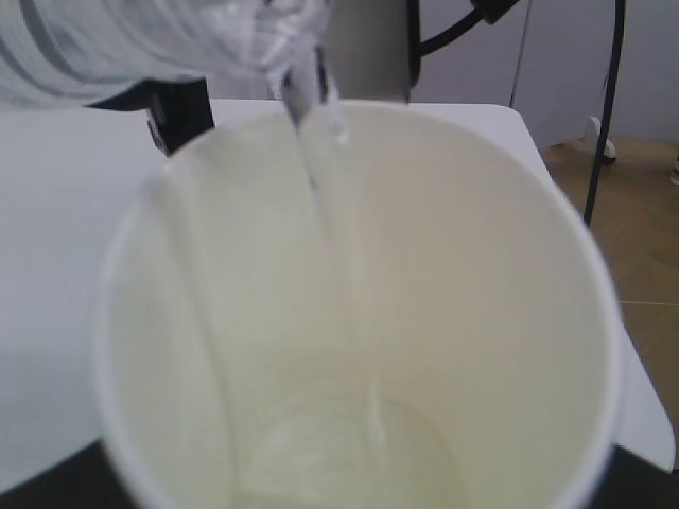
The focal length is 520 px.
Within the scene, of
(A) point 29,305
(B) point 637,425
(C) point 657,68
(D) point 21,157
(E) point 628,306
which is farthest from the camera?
(C) point 657,68

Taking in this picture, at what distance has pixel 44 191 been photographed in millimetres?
400

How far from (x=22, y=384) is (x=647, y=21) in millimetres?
1856

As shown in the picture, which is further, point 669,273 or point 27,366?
point 669,273

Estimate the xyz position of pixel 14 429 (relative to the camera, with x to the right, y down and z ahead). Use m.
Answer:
(-0.142, 0.084, 0.230)

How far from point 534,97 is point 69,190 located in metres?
1.46

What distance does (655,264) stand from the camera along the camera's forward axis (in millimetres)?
1413

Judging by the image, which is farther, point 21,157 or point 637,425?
point 21,157

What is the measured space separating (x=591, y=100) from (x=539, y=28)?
1.043 ft

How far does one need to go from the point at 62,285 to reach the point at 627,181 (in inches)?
72.44

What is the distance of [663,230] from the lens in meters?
1.53

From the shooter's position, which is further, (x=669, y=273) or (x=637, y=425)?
(x=669, y=273)

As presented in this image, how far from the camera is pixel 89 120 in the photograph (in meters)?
0.51

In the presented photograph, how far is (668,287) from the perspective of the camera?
4.394 ft

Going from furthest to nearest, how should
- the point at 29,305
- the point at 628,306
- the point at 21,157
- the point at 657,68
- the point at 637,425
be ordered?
the point at 657,68
the point at 628,306
the point at 21,157
the point at 29,305
the point at 637,425

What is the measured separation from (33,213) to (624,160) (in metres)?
1.95

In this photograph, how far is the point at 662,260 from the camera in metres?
1.42

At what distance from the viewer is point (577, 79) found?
1557mm

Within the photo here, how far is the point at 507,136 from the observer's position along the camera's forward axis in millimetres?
438

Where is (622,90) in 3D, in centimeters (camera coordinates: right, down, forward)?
(91.8, -47.6, 171.2)

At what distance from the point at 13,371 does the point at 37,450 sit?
0.05 m

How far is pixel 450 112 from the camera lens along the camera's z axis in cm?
47.8

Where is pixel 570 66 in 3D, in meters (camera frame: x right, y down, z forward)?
(0.669, -0.496, 1.526)
